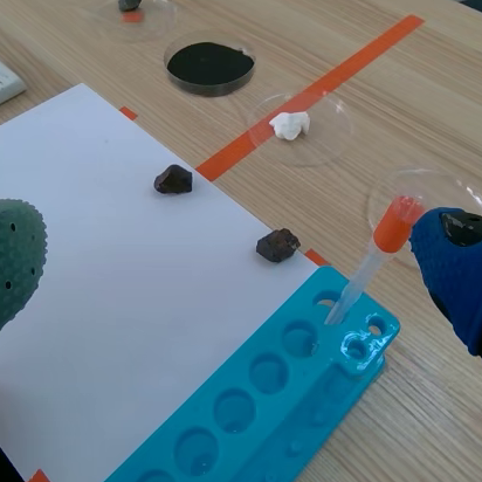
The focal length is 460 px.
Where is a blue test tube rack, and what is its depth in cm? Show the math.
Pixel: (253, 412)
Edge pixels: (212, 374), (305, 467)
Size in the image = sqrt((305 - 212)^2 + (467 - 374)^2) = 132 px
Physical size ≈ 6.8 cm
Depth = focal length * physical size / size in the image = 460 * 6.8 / 132 = 23.7 cm
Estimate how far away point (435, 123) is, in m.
0.41
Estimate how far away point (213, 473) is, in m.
0.22
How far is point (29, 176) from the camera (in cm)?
35.8
